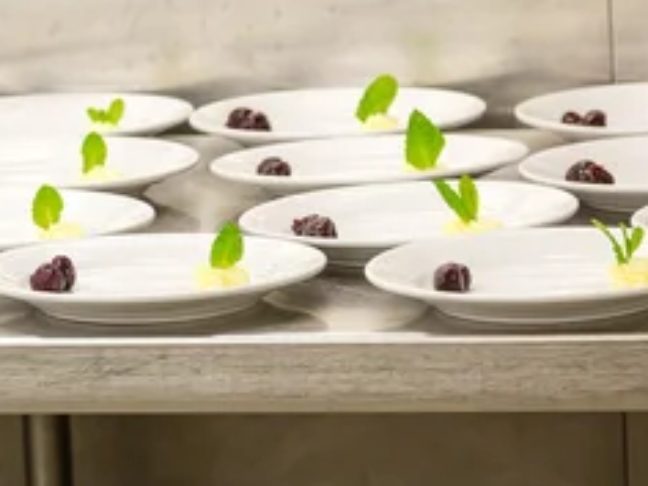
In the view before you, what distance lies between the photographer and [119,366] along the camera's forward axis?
179 cm

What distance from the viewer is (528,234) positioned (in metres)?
1.97

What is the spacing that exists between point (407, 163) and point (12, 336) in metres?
0.62

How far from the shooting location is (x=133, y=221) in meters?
2.11

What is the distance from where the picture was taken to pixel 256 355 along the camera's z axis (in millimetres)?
1767

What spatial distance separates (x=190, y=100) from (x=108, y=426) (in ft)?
1.36

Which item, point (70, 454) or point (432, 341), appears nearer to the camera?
point (432, 341)

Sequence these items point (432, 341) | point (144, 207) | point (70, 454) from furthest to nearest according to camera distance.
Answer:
point (70, 454)
point (144, 207)
point (432, 341)

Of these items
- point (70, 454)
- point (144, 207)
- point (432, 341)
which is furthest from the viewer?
point (70, 454)

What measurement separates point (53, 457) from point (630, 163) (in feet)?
2.10

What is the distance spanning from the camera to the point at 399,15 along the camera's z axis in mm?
2730

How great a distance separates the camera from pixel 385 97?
8.39ft

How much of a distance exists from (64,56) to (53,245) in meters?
0.82

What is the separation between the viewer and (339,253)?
2000 millimetres

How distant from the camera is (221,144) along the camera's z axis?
103 inches

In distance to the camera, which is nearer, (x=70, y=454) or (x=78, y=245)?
(x=78, y=245)

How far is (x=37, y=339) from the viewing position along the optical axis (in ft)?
5.94

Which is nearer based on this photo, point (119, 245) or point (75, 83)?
point (119, 245)

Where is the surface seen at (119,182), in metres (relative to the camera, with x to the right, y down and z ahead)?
(-0.19, -0.06, 2.27)

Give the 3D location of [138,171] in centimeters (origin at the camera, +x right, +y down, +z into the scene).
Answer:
(-18, -7, 235)

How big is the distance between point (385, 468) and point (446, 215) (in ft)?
1.66

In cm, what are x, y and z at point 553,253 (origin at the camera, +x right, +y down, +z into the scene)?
(18, 1, 196)

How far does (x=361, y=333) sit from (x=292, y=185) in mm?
469
